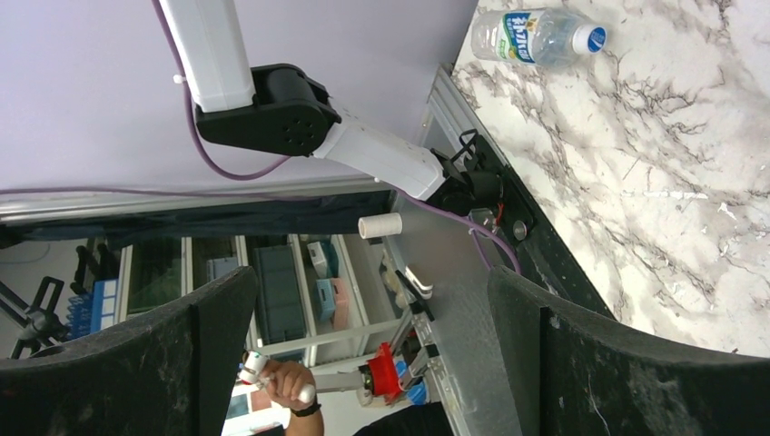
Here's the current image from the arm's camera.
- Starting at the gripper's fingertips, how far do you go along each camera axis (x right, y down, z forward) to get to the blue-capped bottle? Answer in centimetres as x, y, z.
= (17.8, -23.1, 30.3)
